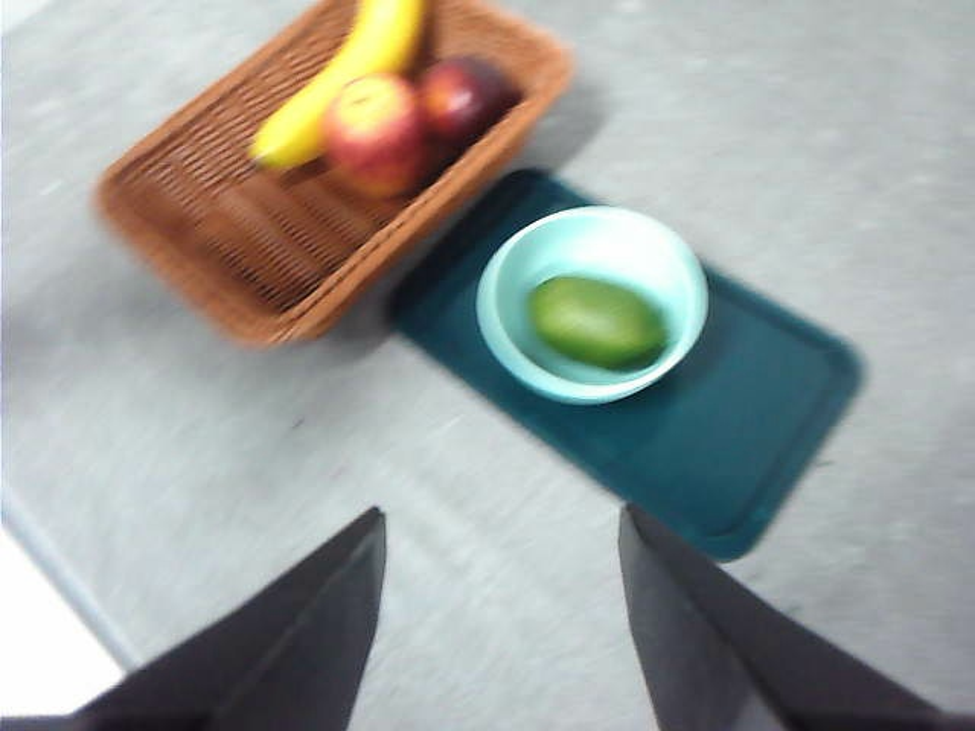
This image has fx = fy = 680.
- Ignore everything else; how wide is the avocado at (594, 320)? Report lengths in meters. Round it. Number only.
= 0.05
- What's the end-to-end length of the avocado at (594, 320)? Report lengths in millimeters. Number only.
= 81
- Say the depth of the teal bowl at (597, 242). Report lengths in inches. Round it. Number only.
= 17
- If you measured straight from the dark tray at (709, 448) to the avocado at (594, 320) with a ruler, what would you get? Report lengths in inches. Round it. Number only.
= 4
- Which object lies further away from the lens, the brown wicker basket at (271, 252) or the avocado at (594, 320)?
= brown wicker basket
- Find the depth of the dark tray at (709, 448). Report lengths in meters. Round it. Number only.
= 0.40
